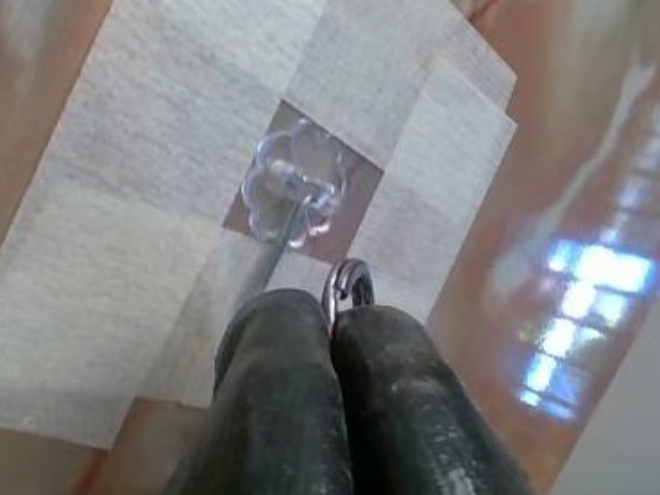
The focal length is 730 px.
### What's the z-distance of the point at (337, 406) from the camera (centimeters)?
About 6.8 centimeters.

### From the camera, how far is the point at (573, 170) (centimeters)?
Looks like 20.0 centimeters.

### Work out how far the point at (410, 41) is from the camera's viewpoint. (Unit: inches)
About 5.7 inches.

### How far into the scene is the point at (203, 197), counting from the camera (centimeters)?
12.1 centimeters.

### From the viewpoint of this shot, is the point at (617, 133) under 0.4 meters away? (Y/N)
Y.

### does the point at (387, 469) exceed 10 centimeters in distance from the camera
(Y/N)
N.

